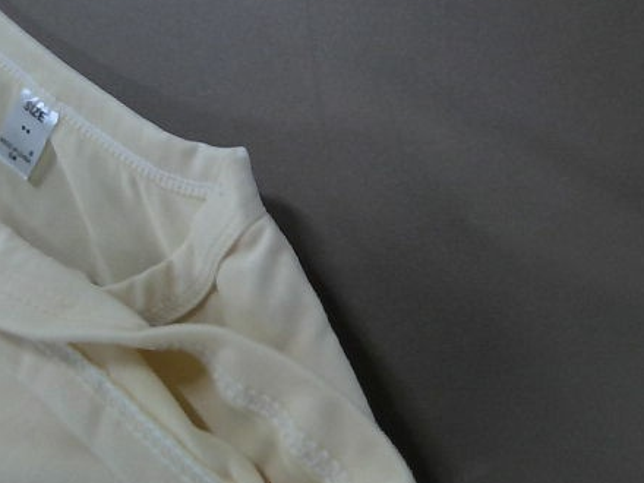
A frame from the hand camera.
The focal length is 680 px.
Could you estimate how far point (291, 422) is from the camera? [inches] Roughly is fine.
7 in.

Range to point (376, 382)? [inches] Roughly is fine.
8 in.

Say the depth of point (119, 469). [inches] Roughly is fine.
8 in.

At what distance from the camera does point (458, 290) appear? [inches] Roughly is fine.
8 in.

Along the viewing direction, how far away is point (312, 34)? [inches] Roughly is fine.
8 in.

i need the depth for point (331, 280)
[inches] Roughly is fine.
8 in.

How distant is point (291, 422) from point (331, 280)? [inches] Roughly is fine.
2 in.

